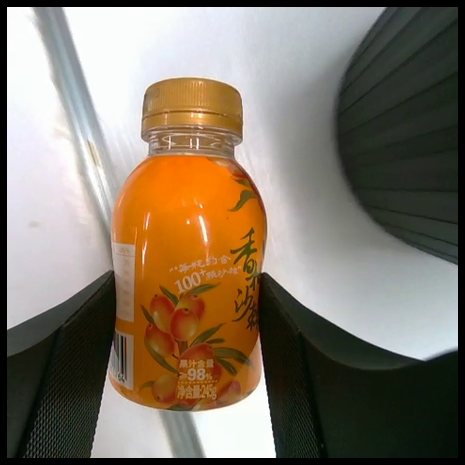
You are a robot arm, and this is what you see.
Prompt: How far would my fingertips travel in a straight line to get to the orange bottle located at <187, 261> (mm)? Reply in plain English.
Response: Distance from the fingertips to the orange bottle located at <187, 261>: 37 mm.

